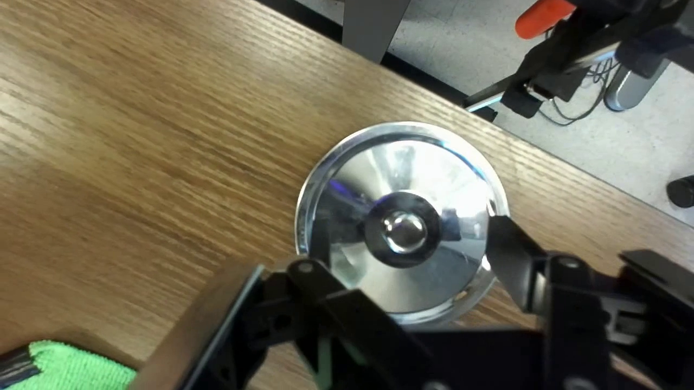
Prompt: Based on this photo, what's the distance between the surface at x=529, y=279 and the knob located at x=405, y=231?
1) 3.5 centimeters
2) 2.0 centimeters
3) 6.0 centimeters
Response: 3)

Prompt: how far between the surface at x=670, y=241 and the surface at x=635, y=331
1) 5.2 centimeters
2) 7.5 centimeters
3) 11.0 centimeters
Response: 3)

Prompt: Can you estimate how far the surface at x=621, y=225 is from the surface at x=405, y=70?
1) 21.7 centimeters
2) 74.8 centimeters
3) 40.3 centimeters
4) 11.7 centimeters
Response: 2)

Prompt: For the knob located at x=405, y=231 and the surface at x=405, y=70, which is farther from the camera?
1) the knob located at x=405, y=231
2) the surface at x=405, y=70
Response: 2)

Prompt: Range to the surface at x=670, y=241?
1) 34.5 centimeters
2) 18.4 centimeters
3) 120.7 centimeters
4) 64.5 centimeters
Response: 2)

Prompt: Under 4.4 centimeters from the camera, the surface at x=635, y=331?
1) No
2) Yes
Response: 1)

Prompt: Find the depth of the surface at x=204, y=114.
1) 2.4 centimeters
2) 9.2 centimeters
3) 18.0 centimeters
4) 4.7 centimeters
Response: 3)

